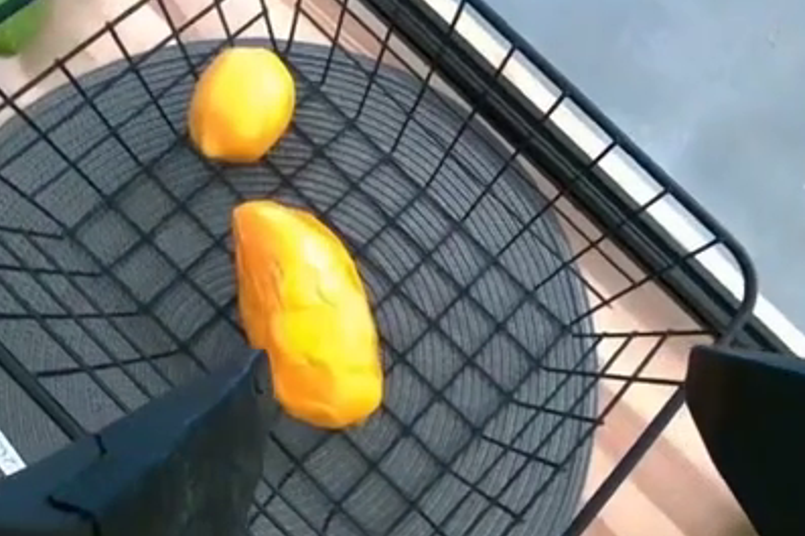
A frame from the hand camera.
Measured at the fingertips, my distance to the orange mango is 20 cm.
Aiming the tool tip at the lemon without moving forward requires 10 cm left and 1 cm up.
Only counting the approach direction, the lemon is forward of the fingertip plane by 25 cm.
